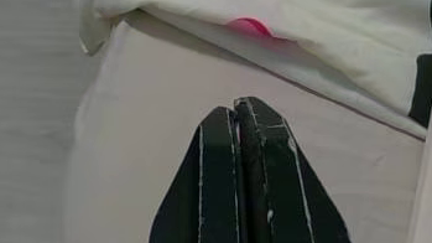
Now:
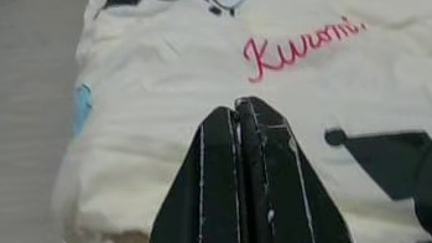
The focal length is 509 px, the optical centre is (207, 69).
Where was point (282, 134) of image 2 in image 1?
on the gripper
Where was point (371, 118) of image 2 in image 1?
out of view
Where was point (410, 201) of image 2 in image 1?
out of view
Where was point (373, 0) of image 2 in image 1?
out of view
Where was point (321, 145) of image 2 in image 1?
out of view
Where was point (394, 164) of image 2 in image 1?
out of view
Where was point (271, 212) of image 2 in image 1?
on the gripper
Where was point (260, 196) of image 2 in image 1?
on the gripper
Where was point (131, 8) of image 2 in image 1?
out of view
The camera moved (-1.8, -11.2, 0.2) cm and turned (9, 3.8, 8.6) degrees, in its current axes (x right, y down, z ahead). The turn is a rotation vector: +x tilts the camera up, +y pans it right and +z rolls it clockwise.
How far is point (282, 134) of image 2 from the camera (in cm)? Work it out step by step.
In image 1: it moves with the camera, so can't triangulate
Depth by eye ≈ 8.7 cm
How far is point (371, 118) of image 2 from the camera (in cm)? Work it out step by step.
In image 1: out of view, so can't triangulate
Depth by eye ≈ 42.7 cm
